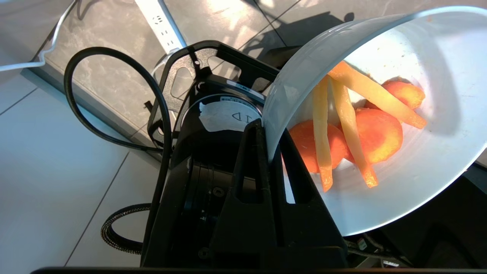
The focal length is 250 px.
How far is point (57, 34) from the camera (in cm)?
60.8
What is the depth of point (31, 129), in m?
0.665
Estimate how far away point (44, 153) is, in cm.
66.2
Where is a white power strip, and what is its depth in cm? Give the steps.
Location: (161, 26)
Edge pixels: (151, 28), (171, 16)
Span in the image = sqrt((171 - 151)^2 + (28 - 16)^2) = 23 px
Actual span ≈ 6.3 cm
Depth = focal length * actual span / span in the image = 250 * 6.3 / 23 = 68.5 cm
